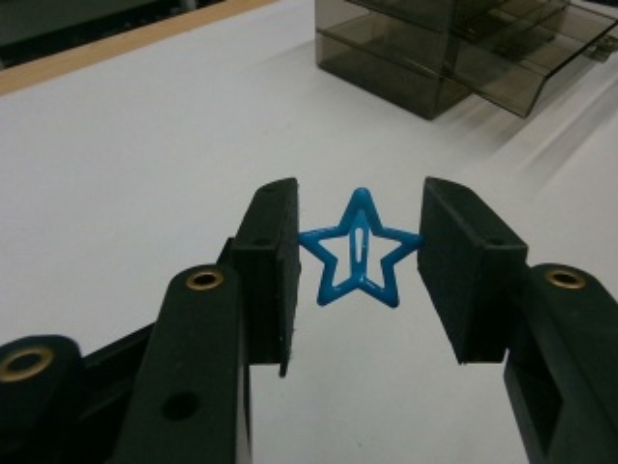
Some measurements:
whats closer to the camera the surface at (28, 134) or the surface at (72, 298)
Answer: The surface at (72, 298)
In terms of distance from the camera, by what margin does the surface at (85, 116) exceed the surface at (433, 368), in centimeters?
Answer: About 16.6 centimetres
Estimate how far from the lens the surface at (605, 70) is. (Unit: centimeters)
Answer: About 39.4 centimetres
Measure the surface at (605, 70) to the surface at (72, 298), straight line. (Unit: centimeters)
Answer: About 49.0 centimetres
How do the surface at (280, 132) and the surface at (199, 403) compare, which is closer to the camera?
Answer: The surface at (199, 403)
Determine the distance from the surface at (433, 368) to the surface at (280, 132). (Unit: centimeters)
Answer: About 21.5 centimetres
